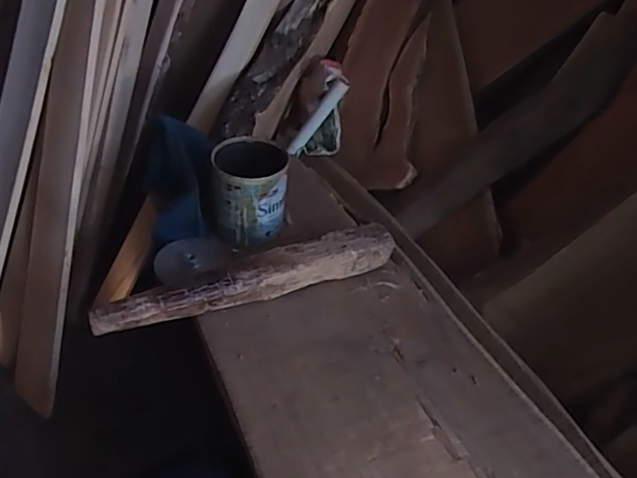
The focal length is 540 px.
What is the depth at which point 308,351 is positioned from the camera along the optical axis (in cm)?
60.8

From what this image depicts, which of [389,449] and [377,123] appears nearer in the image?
[389,449]

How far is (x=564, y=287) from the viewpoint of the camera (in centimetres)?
70.7

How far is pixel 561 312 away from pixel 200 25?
0.73 metres

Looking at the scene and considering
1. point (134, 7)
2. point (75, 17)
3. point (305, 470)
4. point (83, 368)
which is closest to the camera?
point (305, 470)

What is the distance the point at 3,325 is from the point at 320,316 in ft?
1.72

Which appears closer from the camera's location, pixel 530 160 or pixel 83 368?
pixel 530 160

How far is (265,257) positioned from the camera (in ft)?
2.13

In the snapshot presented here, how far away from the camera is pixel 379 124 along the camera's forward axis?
0.97 meters

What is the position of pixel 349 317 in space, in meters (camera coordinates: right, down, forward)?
(0.035, 0.094, 0.652)

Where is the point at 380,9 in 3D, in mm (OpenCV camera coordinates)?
(115, -441, 1067)

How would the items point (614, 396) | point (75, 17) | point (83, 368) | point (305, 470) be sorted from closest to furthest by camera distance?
point (305, 470) < point (614, 396) < point (75, 17) < point (83, 368)

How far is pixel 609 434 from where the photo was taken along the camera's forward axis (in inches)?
24.70

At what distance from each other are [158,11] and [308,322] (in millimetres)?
578

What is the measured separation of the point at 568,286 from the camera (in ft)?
2.31

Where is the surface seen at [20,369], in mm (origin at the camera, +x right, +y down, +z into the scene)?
(-468, 205, 797)

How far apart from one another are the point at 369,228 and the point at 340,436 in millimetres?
270

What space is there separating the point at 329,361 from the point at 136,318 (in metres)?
0.22

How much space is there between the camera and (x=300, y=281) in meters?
0.66

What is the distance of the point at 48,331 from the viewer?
79.6cm

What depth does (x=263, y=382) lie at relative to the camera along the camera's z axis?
570mm

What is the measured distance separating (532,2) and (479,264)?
1.446ft

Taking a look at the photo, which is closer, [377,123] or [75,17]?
[75,17]
